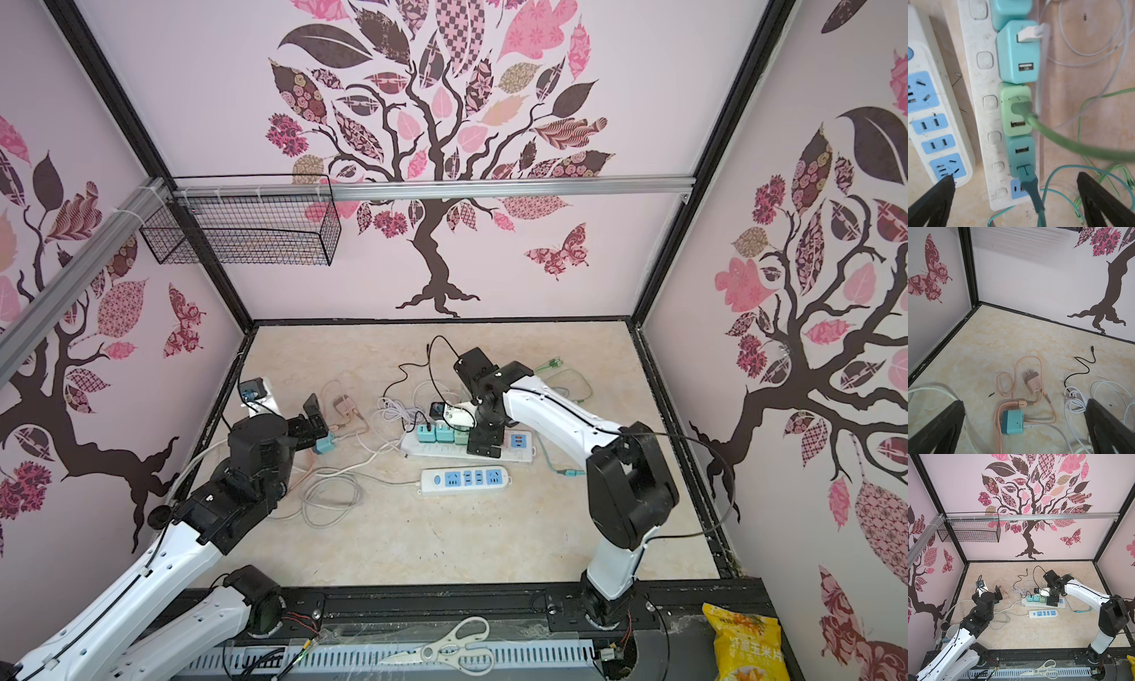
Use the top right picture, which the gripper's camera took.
So how far away from us is the long strip at [980, 109] in this picture?
14.3 cm
Let me know the depth of the dark teal plug at [1021, 155].
11.5 cm
What left-right and up-down translation of the end effector aligns it with the dark teal plug at [1021, 155], leaving depth alone?
0.7 cm to the right / 0.0 cm up
Need to align with the long strip at [980, 109]: what's my horizontal and vertical correction?
3.7 cm to the left / 2.1 cm up
